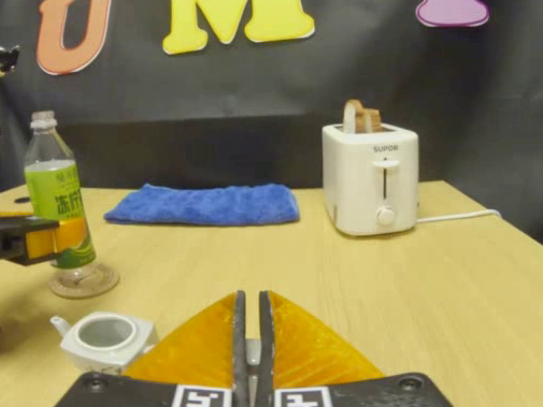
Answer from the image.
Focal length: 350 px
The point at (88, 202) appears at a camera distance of 71.3 centimetres.
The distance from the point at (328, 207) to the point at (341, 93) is 25.9 centimetres.
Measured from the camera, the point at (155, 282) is 39.5 centimetres away.
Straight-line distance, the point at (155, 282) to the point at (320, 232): 26.5 centimetres.
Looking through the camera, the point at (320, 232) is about 53.6 centimetres away.
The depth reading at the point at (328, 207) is 61.7 centimetres.
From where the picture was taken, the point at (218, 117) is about 71.3 centimetres away.
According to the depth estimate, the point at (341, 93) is 64.3 centimetres from the camera.
